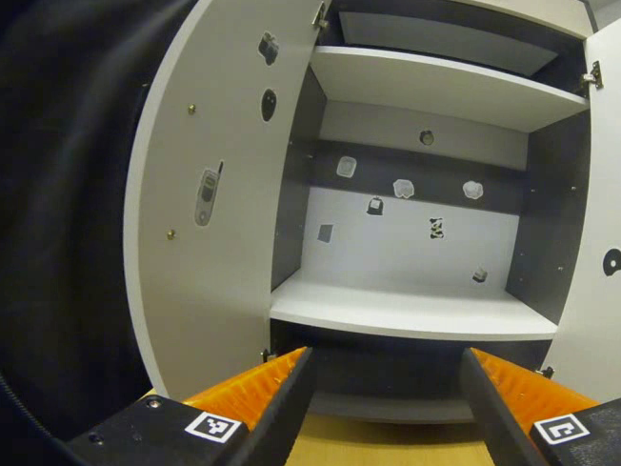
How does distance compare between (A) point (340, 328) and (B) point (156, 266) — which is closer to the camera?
(B) point (156, 266)

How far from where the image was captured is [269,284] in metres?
0.417

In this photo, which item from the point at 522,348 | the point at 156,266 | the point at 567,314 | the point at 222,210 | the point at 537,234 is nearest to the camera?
the point at 156,266

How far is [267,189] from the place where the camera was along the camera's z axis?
361 mm

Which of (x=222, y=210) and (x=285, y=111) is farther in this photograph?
(x=285, y=111)

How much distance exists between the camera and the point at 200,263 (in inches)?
9.32

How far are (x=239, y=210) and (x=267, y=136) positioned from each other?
0.101 meters

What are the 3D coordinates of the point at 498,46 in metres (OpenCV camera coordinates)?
(0.354, -0.446, 0.425)

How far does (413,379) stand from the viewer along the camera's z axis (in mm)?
466

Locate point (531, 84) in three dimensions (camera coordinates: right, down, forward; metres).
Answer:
(0.323, -0.267, 0.323)

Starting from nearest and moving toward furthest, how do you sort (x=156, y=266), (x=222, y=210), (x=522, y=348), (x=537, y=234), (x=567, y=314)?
1. (x=156, y=266)
2. (x=222, y=210)
3. (x=567, y=314)
4. (x=522, y=348)
5. (x=537, y=234)

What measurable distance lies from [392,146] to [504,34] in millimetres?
364

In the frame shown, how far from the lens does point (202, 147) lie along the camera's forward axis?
8.24 inches

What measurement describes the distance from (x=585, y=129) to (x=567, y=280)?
286 millimetres

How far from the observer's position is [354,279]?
2.069 ft

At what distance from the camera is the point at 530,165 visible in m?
0.514

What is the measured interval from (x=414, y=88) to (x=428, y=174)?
8.45 inches

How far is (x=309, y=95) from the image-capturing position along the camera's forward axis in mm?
487

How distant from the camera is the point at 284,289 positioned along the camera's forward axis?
0.518 meters

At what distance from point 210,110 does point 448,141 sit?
0.536m

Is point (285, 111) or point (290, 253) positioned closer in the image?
point (285, 111)

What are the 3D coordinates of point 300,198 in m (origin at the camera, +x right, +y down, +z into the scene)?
(-0.021, -0.075, 0.592)

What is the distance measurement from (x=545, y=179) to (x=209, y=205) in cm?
57.0
